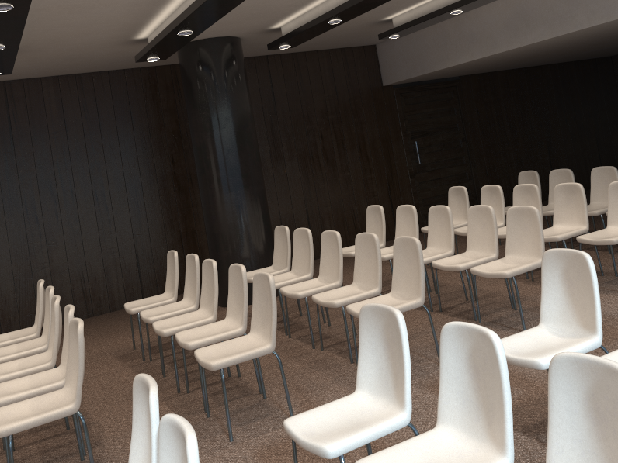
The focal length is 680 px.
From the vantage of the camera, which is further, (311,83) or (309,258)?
(311,83)

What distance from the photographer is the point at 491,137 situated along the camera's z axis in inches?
467

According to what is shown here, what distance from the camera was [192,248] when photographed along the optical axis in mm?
9613

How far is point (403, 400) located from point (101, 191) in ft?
22.2

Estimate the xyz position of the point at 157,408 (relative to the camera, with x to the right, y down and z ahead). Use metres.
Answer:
(-0.56, 0.64, 2.70)

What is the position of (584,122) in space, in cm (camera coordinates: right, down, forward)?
(527, -207, 1283)

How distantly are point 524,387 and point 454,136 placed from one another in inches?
300

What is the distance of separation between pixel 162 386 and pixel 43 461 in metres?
1.22

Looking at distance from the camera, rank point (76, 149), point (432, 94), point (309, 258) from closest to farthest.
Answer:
point (309, 258) < point (76, 149) < point (432, 94)

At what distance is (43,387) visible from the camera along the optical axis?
15.1 feet

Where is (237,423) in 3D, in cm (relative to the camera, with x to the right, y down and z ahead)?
(-47, 122, 474)

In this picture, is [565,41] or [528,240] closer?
[528,240]

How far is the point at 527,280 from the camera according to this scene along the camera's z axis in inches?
277

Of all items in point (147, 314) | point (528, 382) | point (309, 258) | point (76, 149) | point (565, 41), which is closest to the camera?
point (528, 382)

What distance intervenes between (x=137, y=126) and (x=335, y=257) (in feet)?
13.7

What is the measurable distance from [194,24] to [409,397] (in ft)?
12.8

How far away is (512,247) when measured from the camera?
19.5 ft

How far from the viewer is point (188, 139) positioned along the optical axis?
374 inches

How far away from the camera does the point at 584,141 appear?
12.8 meters

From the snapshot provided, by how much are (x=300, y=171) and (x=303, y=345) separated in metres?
4.50

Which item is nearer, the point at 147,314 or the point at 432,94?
the point at 147,314

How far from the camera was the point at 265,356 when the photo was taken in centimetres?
608

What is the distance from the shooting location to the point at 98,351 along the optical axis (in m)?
7.26
